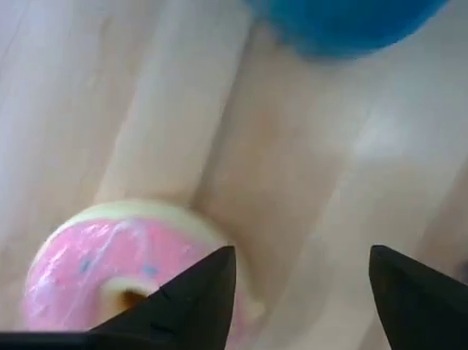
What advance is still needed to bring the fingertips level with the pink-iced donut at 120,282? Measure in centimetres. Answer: 1.1 centimetres
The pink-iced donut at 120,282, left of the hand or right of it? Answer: Left
